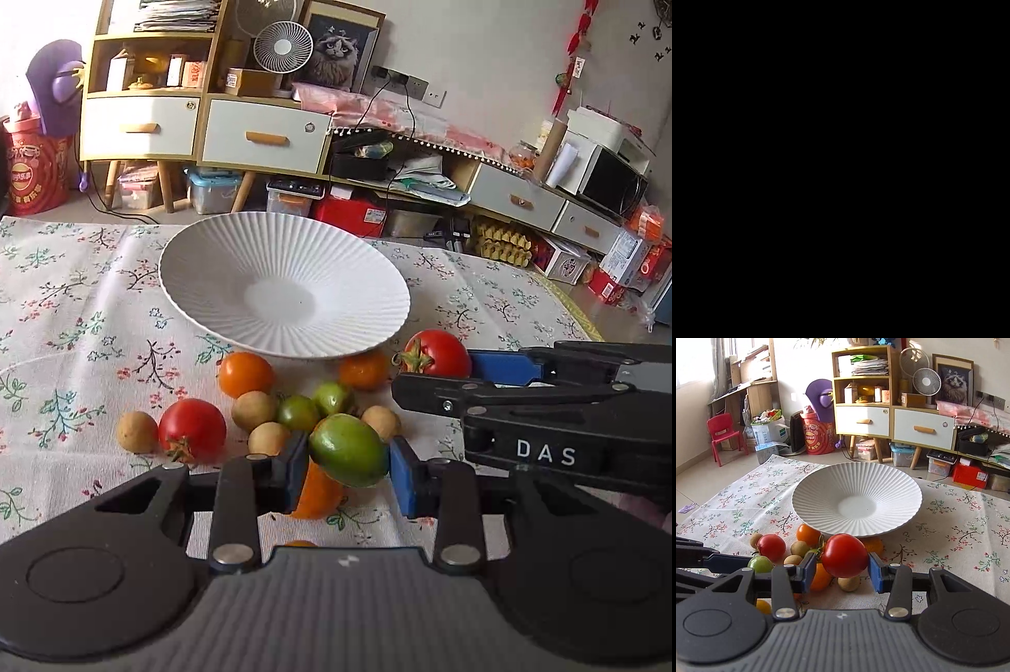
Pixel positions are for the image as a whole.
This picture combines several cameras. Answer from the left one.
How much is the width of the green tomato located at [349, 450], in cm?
roughly 3.3 centimeters

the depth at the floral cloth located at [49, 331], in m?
Its depth is about 0.235 meters.

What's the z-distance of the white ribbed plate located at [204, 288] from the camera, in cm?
Its depth is about 28.7 centimeters.

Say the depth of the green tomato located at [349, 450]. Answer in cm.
Close to 14.2 centimeters.

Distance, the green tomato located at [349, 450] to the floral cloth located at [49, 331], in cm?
Somewhere around 25.7 centimeters.

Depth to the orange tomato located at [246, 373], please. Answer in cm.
Looks like 23.9 centimeters.

